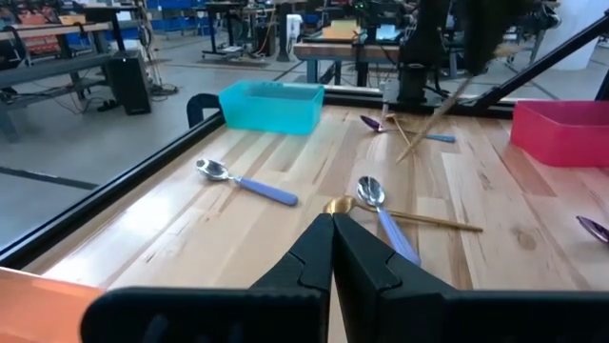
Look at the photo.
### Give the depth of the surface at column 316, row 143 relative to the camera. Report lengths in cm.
~54.0 centimeters

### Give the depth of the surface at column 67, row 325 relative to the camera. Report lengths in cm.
~20.2 centimeters

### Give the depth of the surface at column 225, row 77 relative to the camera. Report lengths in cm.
~415.0 centimeters

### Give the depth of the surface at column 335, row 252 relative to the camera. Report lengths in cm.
~8.5 centimeters

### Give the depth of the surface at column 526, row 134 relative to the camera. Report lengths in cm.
~50.3 centimeters

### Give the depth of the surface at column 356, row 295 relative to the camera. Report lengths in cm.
~7.3 centimeters

